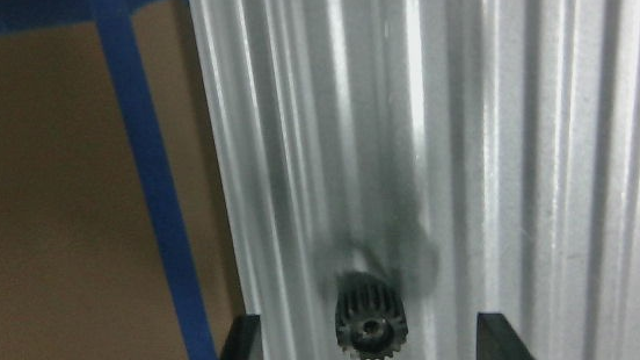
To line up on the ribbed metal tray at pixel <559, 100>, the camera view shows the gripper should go up.
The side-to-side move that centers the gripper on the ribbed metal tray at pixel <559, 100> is 2 inches right.
